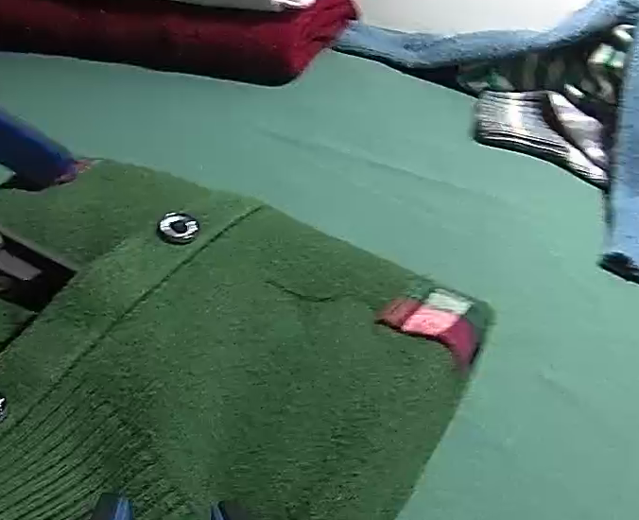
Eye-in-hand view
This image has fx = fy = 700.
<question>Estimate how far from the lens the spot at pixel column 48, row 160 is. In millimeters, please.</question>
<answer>240 mm</answer>
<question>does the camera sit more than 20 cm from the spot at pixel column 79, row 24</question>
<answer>yes</answer>
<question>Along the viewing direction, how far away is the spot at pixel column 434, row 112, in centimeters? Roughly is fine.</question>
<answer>47 cm</answer>
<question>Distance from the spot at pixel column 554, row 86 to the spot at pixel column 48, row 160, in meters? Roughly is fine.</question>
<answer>0.37 m</answer>
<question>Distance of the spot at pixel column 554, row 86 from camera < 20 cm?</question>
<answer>no</answer>
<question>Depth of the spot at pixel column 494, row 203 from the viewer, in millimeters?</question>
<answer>372 mm</answer>
